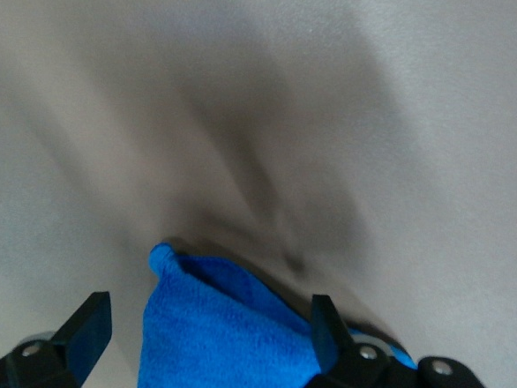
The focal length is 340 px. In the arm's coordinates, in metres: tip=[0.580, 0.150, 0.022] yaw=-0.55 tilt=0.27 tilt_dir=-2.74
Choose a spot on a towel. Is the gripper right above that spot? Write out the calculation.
Towel: pixel (217, 335)
Where the gripper would land: (214, 301)
Offset right in the picture ≈ 0.002 m
Offset up in the picture ≈ -0.011 m
Picture right, in the arm's axes = (cos(yaw), sin(yaw)) = (cos(-0.55), sin(-0.55)) = (0.853, -0.523)
Picture up, in the arm's axes = (-sin(yaw), cos(yaw)) = (0.523, 0.853)
Move = offset right * picture right + offset up * picture up = 0.002 * (0.853, -0.523) + (-0.011) * (0.523, 0.853) = (-0.004, -0.010) m
New position = tip + move = (0.580, 0.150) + (-0.004, -0.010) = (0.576, 0.140) m
Length of the move = sqrt((-0.004)^2 + (-0.010)^2) = 0.011 m
Lined up (within 0.02 m)? 0.011 < 0.02, so yes
